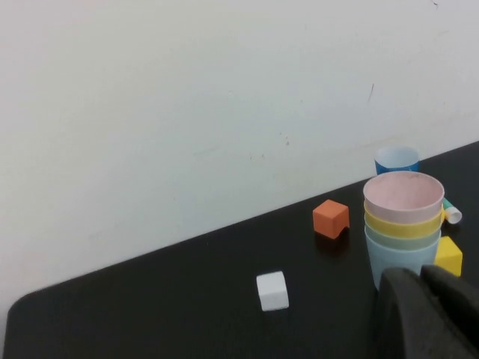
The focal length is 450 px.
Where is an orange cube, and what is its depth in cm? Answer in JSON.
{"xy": [331, 215], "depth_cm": 65.0}
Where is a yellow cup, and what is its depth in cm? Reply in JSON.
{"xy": [420, 229], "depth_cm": 46.3}
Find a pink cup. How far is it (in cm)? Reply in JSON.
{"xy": [405, 197], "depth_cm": 49.1}
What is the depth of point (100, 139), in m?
0.597
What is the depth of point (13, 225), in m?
0.604
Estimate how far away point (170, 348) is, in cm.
52.4
